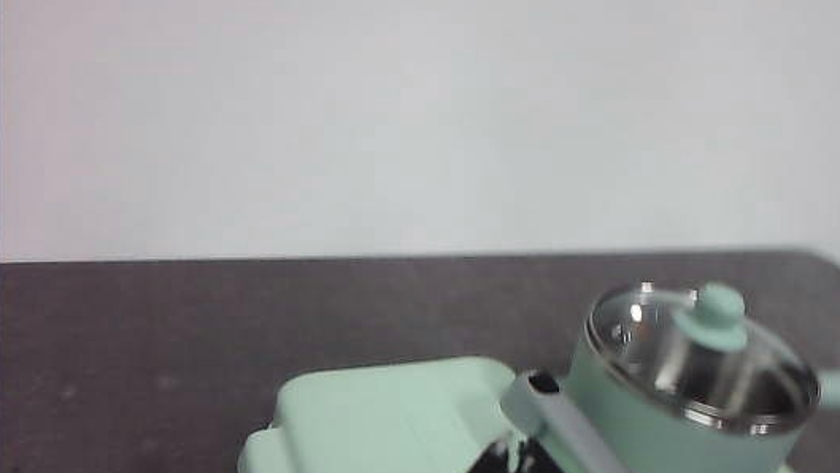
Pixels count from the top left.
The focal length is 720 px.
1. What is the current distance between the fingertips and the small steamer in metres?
0.312 meters
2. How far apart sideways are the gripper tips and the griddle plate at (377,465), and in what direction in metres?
left 0.076 meters
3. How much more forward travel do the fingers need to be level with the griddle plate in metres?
0.228 meters
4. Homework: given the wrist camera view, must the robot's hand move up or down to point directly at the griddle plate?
down
